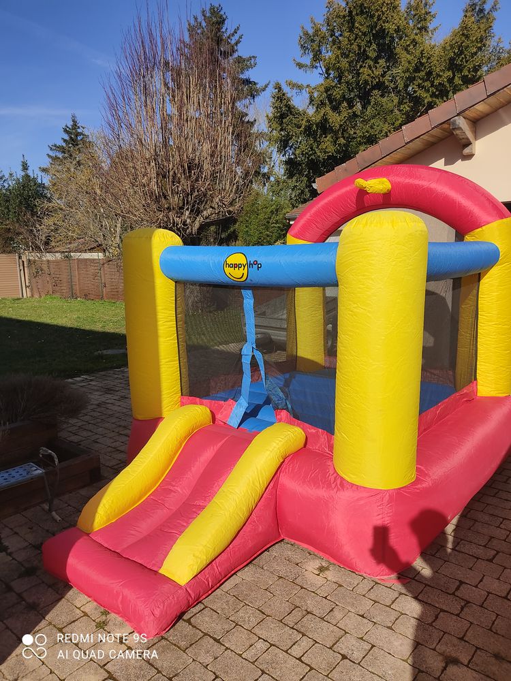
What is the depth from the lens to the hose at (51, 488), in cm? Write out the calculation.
Edge pixels: (47, 447), (58, 523)
Actual size parallel to the image plane ≈ 47.3 cm
Size in the image = √((58 - 47)² + (523 - 447)²) = 77 px
Focal length ≈ 510 px
Depth = focal length × actual size / size in the image = 510 × 47.3 / 77 = 313.3 cm
